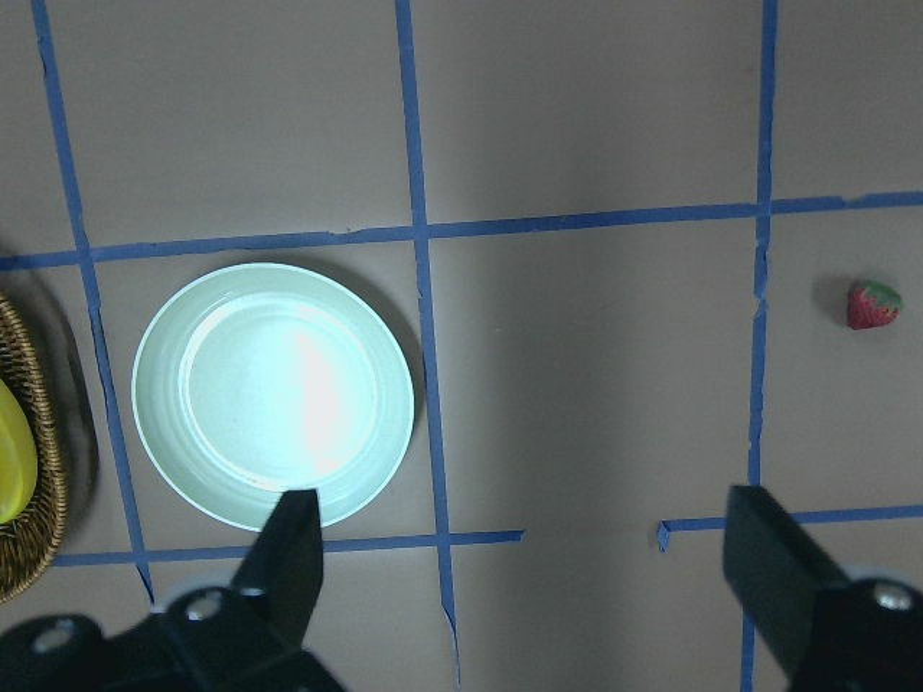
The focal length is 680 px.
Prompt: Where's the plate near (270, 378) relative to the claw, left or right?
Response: Left.

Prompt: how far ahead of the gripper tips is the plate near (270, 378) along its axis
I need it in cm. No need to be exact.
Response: 32 centimetres.

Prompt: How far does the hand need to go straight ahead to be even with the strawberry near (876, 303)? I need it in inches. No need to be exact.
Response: 12 inches.

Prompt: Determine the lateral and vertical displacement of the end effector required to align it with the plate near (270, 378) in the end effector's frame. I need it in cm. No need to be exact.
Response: 16 centimetres left and 5 centimetres down.

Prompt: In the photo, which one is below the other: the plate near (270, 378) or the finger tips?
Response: The finger tips.

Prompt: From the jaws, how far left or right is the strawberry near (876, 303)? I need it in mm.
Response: 253 millimetres right.

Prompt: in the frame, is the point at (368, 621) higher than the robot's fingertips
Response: No.

